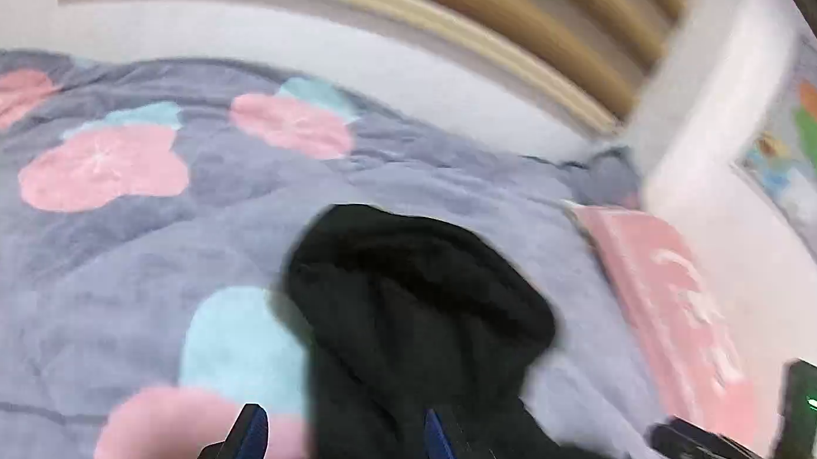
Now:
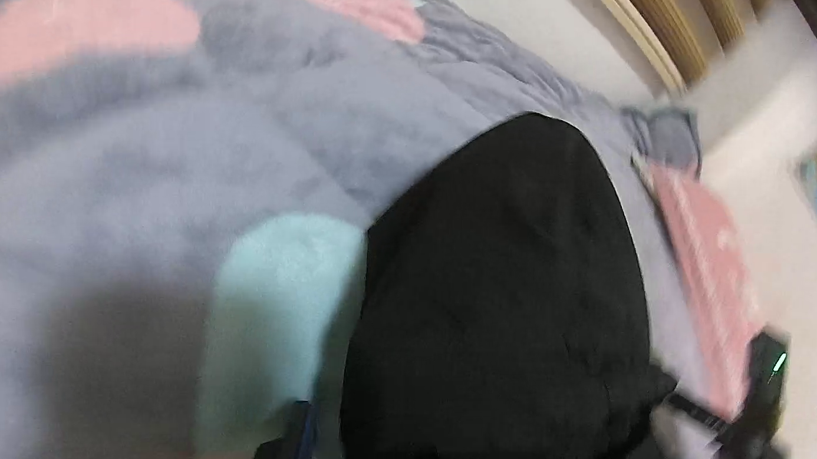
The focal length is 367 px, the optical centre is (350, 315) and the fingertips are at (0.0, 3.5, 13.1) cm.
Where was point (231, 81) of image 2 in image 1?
[206, 213]
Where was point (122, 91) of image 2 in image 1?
[149, 224]
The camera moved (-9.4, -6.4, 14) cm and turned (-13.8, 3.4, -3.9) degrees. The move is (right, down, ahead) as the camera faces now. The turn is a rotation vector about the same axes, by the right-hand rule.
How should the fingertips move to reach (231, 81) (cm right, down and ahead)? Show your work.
In image 1: (206, 213)
Lens distortion: noticeable, but triangulation still works here
With the camera's turn undone = (206, 213) rotated by (13.8, -3.4, 3.9) degrees = (174, 92)
Disparity in x = 174 - 231 = -57 px
Pixels from centre = 174 - 350 = -176 px
Depth = (focal length * move right - pixels from centre * move ahead) / disparity = (367 * (-9.4) - (-176) * 14) / (-57) = (-3449.8 - (-2464)) / (-57) = -985.8 / (-57) = 17.3 cm
Right of the camera ~ -7.0 cm
Down from the camera ~ -13.6 cm
From the fingertips = (right, down, depth) - fingertips = (-7.0, -13.6, 17.3) - (0.0, 3.5, 13.1) = (-7.0, -17.1, 4.2) cm
Is that point where the fingertips would close? no
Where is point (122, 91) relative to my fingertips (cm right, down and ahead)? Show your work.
In image 1: (149, 224)
Lens distortion: too large to triangulate
Depth ~ 14.0 cm
Right of the camera ~ -12.2 cm
Down from the camera ~ -12.0 cm
From the fingertips = (right, down, depth) - fingertips = (-12.2, -12.0, 14.0) - (0.0, 3.5, 13.1) = (-12.2, -15.5, 0.9) cm
Is that point where the fingertips would close? no
